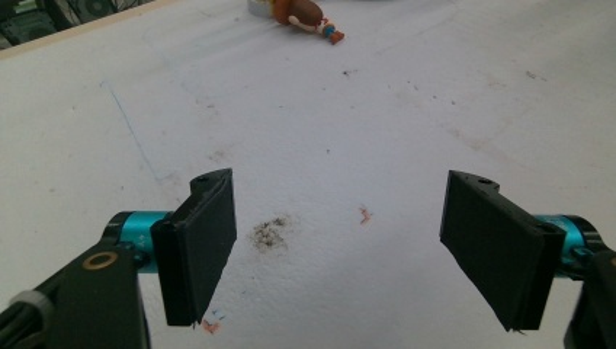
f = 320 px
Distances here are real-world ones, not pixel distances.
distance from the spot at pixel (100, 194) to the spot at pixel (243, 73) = 0.15 metres
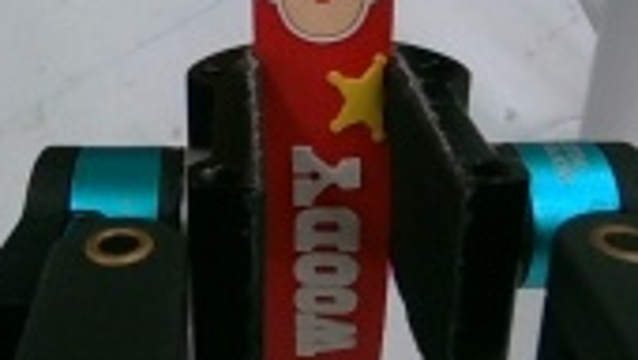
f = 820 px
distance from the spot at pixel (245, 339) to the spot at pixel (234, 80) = 0.03 metres
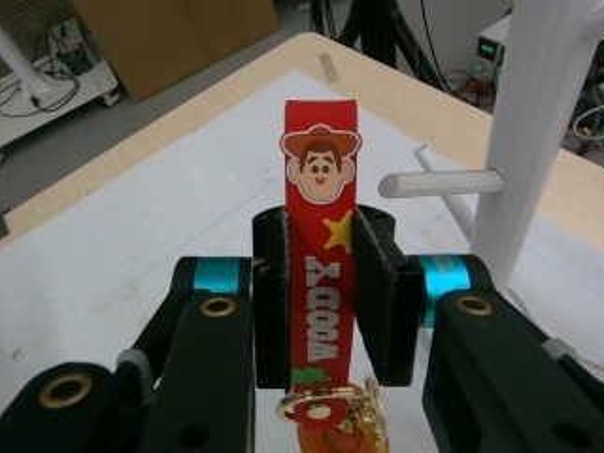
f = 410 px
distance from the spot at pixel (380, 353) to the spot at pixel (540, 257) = 0.23 metres
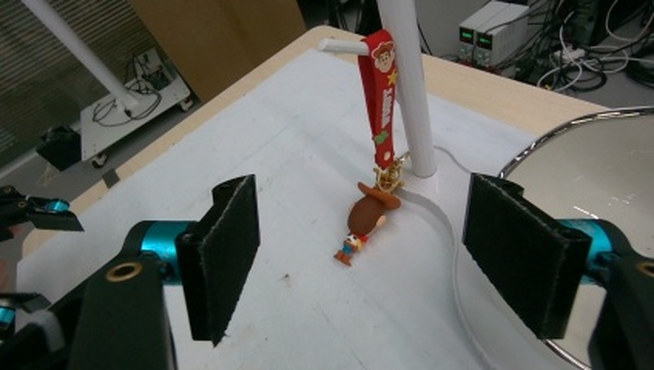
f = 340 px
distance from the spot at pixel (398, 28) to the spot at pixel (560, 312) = 0.17 metres
